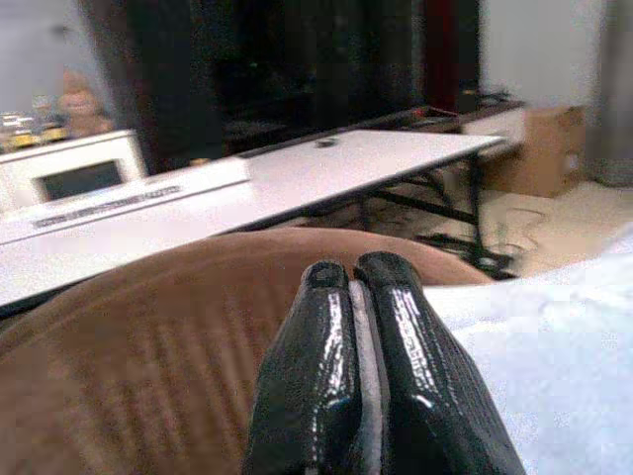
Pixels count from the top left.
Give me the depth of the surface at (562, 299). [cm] The surface at (562, 299) sits 13.8 cm from the camera.
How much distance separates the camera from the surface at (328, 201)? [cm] Relative to the camera, the surface at (328, 201) sits at a depth of 83.4 cm.
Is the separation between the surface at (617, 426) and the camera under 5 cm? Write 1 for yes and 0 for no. 0
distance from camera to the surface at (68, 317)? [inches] The depth of the surface at (68, 317) is 21.9 in.
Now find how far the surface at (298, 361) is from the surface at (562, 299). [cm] The surface at (562, 299) and the surface at (298, 361) are 11.5 cm apart.
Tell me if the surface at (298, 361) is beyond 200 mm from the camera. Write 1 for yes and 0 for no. 0
